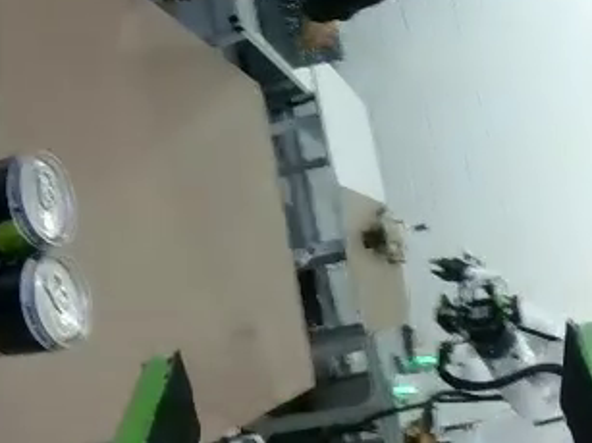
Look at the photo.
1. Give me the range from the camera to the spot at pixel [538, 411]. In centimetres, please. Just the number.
117.3
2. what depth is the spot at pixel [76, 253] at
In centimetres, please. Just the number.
65.7
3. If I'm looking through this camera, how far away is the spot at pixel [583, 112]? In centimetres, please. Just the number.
451.0
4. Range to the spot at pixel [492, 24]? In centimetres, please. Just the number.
470.0
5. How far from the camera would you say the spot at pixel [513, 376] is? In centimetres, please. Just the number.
116.4
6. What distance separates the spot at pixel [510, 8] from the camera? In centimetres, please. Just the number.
464.7
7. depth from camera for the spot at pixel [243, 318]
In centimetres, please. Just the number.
104.7
